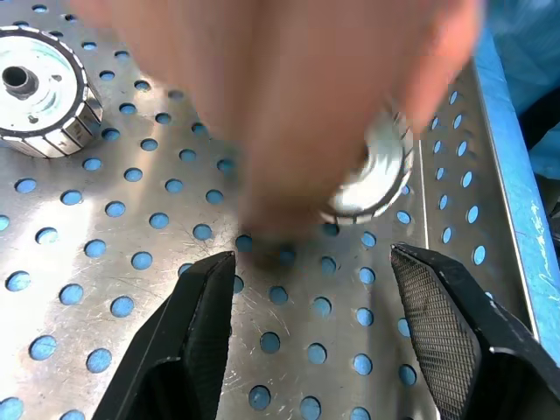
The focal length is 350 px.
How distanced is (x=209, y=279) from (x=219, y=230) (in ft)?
0.16

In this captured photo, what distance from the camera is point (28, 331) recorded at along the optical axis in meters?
0.10

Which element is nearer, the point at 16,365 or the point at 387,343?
the point at 16,365

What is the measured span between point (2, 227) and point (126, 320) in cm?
5.4

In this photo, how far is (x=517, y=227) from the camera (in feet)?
0.48

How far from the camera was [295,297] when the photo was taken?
4.85 inches

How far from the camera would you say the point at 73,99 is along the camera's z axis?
0.12m

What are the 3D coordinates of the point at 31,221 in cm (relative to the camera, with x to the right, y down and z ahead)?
(-8.7, 0.3, 11.9)

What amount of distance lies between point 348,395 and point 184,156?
110 mm

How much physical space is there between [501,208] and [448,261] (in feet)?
0.26

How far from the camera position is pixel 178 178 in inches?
5.45

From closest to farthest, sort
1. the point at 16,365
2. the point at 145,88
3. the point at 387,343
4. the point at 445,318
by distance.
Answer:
the point at 445,318
the point at 16,365
the point at 387,343
the point at 145,88

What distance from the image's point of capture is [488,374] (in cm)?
6.2

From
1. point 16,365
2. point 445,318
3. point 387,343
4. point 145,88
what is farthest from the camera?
point 145,88

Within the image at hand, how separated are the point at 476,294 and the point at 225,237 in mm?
85

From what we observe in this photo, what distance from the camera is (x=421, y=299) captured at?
0.09 meters

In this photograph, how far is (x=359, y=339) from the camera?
12.1 cm

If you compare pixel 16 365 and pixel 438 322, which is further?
pixel 16 365

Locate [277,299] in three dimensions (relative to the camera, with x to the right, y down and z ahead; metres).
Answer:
(-0.001, 0.031, 0.122)

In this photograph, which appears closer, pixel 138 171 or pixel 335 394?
pixel 335 394

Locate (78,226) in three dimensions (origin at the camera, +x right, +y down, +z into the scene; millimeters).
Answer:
(-72, 5, 121)

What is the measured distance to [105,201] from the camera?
0.419ft

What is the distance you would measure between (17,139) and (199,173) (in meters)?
0.06
